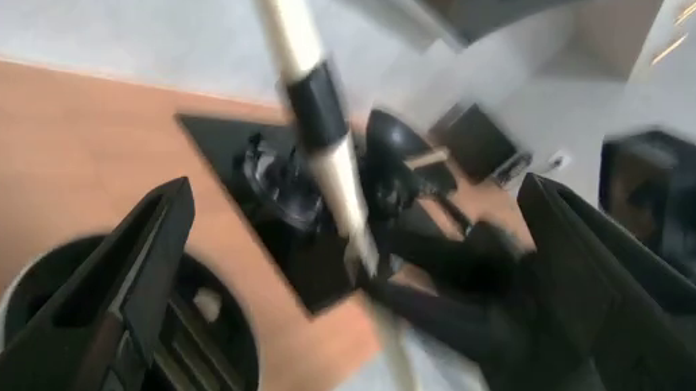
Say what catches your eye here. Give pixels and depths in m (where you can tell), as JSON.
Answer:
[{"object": "black mat", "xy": [301, 252], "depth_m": 0.706}, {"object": "black band", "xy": [316, 97]}]

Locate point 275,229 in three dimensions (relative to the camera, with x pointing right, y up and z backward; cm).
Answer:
(-11.8, -5.6, -69.5)

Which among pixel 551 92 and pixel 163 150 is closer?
pixel 163 150

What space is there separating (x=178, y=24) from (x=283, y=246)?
394 mm

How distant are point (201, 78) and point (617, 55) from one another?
161.0cm

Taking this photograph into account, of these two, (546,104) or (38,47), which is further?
(546,104)

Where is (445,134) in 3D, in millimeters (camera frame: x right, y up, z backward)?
(381, 241, -1747)

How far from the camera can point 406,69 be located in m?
1.266

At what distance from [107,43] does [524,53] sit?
4.989 ft

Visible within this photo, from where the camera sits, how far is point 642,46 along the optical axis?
1.426 meters

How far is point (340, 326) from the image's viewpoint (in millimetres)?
664

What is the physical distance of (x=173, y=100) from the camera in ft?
2.393

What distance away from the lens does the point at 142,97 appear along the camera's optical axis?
0.670 metres

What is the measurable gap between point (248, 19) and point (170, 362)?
0.693 m

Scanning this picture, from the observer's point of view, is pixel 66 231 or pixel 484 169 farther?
pixel 484 169

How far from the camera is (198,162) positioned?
0.663 meters

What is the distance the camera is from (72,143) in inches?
19.99

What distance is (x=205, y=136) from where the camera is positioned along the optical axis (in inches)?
28.51
